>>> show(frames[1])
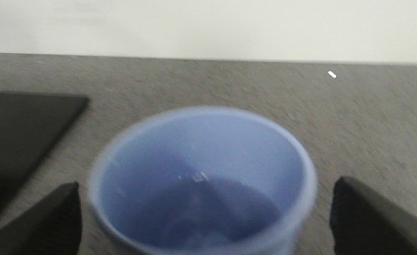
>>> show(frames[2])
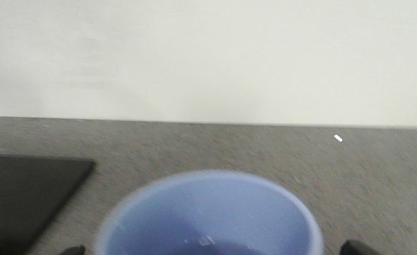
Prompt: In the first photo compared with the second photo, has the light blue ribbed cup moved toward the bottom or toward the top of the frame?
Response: Toward the top

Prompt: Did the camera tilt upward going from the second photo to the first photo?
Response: No

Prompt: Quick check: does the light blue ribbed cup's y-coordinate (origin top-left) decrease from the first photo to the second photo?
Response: No

